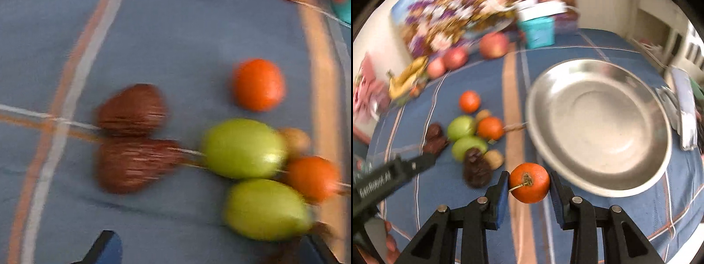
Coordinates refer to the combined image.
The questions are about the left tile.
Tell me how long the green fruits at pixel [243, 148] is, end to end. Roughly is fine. 2 inches
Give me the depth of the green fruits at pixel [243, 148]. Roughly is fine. 7 inches
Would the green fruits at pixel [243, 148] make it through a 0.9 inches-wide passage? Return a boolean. false
